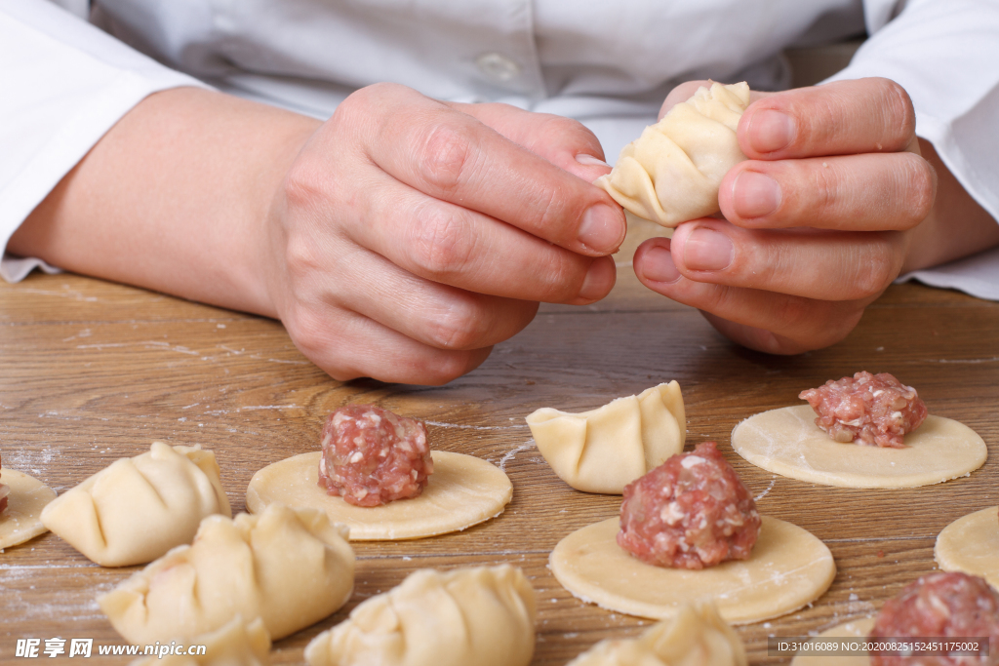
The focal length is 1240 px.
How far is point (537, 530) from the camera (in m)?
0.390
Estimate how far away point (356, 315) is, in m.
0.482
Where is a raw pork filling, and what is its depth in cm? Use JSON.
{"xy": [690, 512], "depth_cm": 35.7}
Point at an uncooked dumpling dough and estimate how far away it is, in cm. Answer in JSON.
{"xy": [722, 584], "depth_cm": 35.4}
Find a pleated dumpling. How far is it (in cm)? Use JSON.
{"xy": [239, 578], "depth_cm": 33.9}
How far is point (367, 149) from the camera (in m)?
0.442
